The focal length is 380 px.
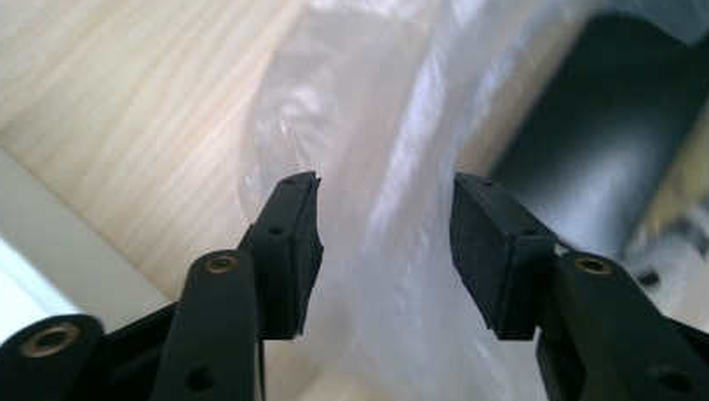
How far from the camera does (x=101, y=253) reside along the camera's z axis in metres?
0.162

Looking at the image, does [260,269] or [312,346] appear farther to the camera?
[312,346]

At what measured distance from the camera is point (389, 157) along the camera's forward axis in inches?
7.05

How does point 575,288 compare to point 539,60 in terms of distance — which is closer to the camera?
point 575,288

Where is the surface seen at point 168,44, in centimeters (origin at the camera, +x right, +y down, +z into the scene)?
(-9.9, -8.3, 20.2)

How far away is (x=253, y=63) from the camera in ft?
0.649

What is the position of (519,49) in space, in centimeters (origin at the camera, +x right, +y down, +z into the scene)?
(8.2, -7.5, 18.6)

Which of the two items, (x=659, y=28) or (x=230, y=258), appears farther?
(x=659, y=28)

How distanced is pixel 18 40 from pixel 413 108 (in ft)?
0.706

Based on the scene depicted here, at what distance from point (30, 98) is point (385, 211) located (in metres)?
0.193

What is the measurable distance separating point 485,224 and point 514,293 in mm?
17

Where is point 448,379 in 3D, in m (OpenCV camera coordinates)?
(0.040, 0.076, 0.159)

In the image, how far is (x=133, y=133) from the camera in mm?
191

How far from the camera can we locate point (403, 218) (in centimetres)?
17.4

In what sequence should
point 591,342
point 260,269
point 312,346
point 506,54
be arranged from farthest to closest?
point 506,54
point 312,346
point 260,269
point 591,342

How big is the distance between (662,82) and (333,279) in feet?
0.592

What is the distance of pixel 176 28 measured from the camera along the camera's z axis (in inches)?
8.04

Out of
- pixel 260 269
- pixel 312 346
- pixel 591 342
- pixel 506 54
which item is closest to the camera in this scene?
pixel 591 342

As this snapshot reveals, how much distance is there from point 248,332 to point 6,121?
0.222 m

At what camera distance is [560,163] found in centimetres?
16.8

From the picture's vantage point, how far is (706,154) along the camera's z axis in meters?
0.169

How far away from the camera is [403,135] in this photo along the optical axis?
0.589 ft

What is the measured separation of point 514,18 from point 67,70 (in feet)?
0.770
